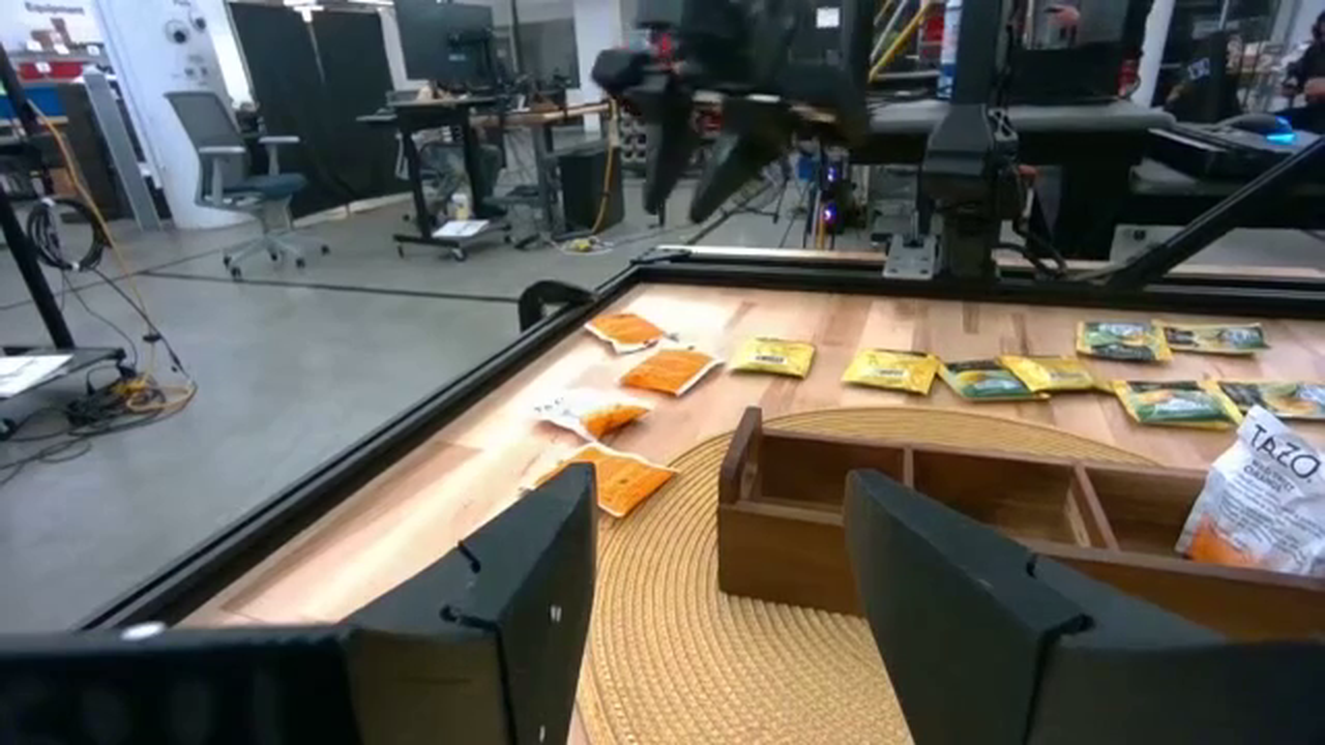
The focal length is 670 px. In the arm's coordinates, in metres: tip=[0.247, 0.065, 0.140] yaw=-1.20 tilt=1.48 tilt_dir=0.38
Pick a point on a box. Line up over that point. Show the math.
Box: at (998, 499)
Spot straight below the gripper: below the picture
Offset right in the picture ≈ 0.144 m
Offset up in the picture ≈ 0.183 m
Picture right, in the arm's axes = (cos(yaw), sin(yaw)) = (cos(-1.20), sin(-1.20)) = (0.362, -0.932)
Picture up, in the arm's axes = (-sin(yaw), cos(yaw)) = (0.932, 0.362)
Move = offset right * picture right + offset up * picture up = 0.144 * (0.362, -0.932) + 0.183 * (0.932, 0.362) = (0.223, -0.068) m
Goal = tip + move = (0.247, 0.065) + (0.223, -0.068) = (0.470, -0.003) m
Distance to move = sqrt(0.223^2 + (-0.068)^2) = 0.233 m
Lined up already (within 0.02 m)? 0.233 >= 0.02, so no
